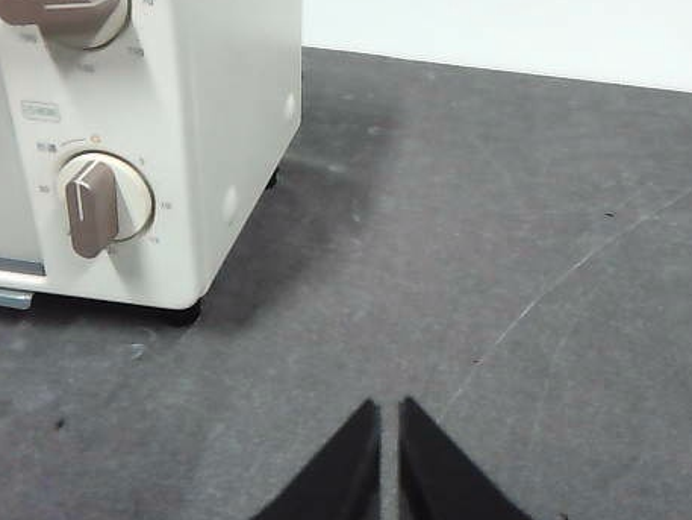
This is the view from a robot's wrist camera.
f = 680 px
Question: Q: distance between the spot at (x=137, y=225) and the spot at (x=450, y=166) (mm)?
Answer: 276 mm

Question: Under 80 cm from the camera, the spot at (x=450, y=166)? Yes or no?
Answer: yes

